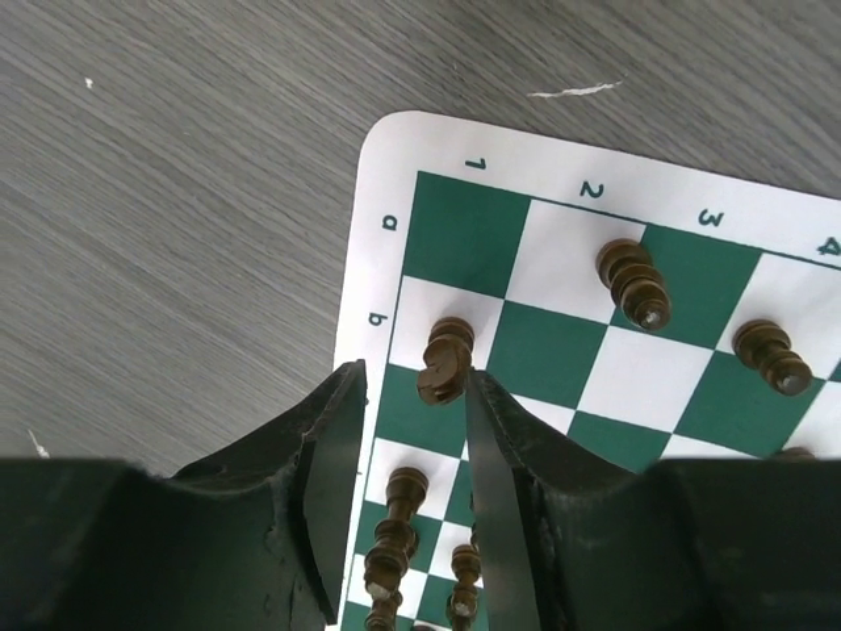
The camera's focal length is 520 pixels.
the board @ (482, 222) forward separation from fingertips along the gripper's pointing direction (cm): 5.0
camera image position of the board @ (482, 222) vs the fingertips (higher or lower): higher
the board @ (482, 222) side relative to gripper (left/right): right
